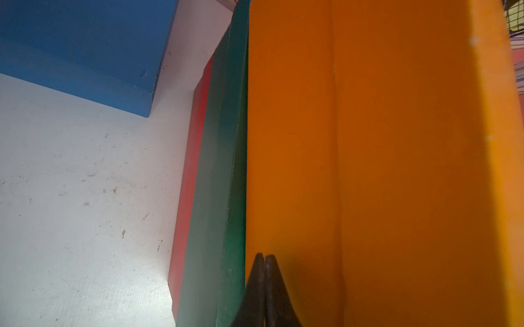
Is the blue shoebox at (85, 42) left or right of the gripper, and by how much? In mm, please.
180 mm left
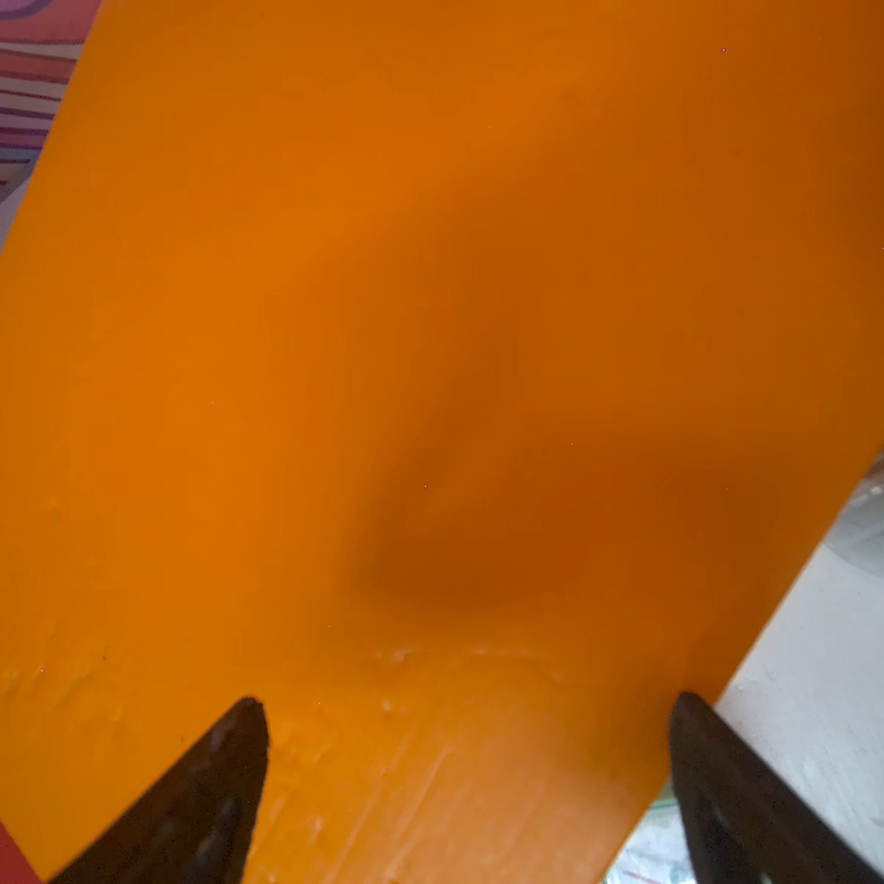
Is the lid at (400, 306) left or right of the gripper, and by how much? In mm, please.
20 mm left
